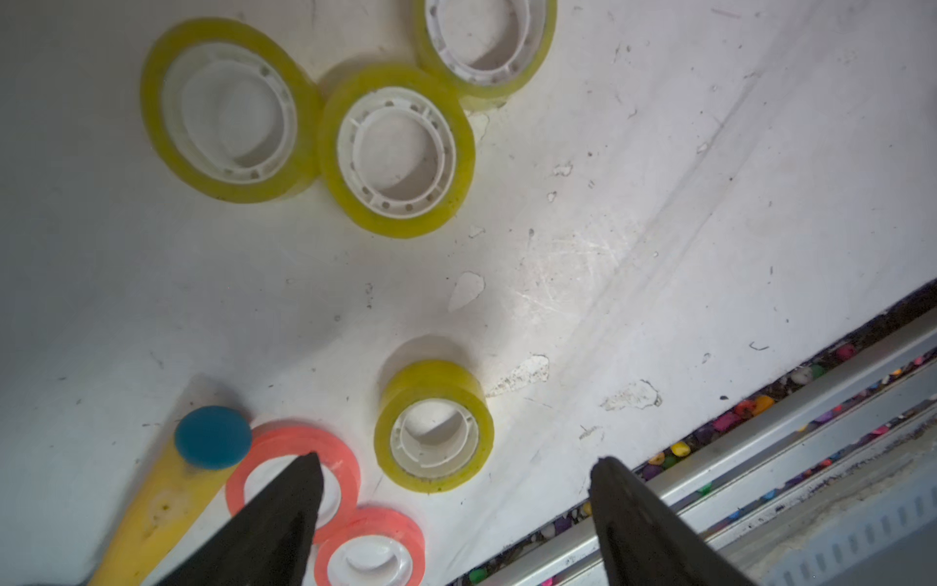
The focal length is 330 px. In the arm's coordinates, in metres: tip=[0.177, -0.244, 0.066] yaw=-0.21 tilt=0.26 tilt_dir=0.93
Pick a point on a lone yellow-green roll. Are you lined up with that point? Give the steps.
Lone yellow-green roll: pixel (435, 379)
Spot straight below the gripper: (451, 406)
Gap right in the image ≈ -0.005 m
Gap up in the image ≈ 0.010 m
Image right, in the arm's axes = (cos(yaw), sin(yaw)) = (cos(-0.21), sin(-0.21)) = (0.978, -0.208)
Image up, in the arm's axes = (-sin(yaw), cos(yaw)) = (0.208, 0.978)
Move = gap right × image right + gap up × image up = -0.005 × (0.978, -0.208) + 0.010 × (0.208, 0.978) = (-0.003, 0.011) m
New position = tip + move = (0.177, -0.244) + (-0.003, 0.011) = (0.174, -0.233) m
Length of the move = √((-0.003)² + 0.011²) = 0.011 m
Lined up (within 0.02 m)? 0.011 < 0.02, so yes
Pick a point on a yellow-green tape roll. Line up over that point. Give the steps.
Yellow-green tape roll: pixel (433, 426)
Spot straight below the gripper: (451, 406)
Gap right in the image ≈ -0.007 m
Gap up in the image ≈ -0.020 m
Image right, in the arm's axes = (cos(yaw), sin(yaw)) = (cos(-0.21), sin(-0.21)) = (0.978, -0.208)
Image up, in the arm's axes = (-sin(yaw), cos(yaw)) = (0.208, 0.978)
Move = gap right × image right + gap up × image up = -0.007 × (0.978, -0.208) + (-0.020) × (0.208, 0.978) = (-0.011, -0.018) m
New position = tip + move = (0.177, -0.244) + (-0.011, -0.018) = (0.166, -0.262) m
Length of the move = √((-0.011)² + (-0.018)²) = 0.021 m
Lined up to begin with (within 0.02 m)? 0.021 ≥ 0.02, so no
